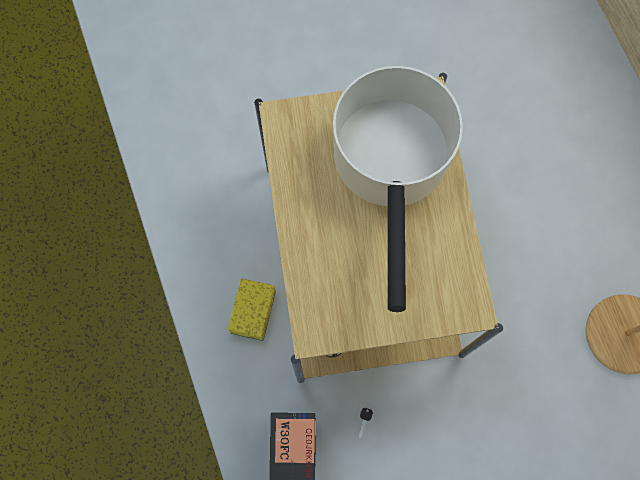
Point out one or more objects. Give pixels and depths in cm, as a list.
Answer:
- pot (395,145): 107.8 cm

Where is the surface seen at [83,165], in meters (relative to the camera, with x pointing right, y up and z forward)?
(-0.679, 0.214, 2.163)

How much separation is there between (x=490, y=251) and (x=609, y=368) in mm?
276

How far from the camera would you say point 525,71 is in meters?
1.419

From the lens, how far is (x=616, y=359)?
125.6 centimetres

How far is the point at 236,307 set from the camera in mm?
1257

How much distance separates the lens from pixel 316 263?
103.4 centimetres

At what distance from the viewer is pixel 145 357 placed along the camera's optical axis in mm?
2011

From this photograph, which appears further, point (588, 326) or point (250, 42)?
point (250, 42)

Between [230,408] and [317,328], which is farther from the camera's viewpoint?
[230,408]

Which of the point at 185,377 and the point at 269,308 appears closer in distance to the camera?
the point at 269,308

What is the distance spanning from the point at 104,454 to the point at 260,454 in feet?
2.863

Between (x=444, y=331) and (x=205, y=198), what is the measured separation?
542mm

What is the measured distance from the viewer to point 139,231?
2.108 m

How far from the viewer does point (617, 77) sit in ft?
4.643

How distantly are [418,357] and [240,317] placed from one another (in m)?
0.305

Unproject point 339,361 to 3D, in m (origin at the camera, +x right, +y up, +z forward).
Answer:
(0.033, -0.203, 1.261)

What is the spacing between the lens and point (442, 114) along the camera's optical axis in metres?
1.054
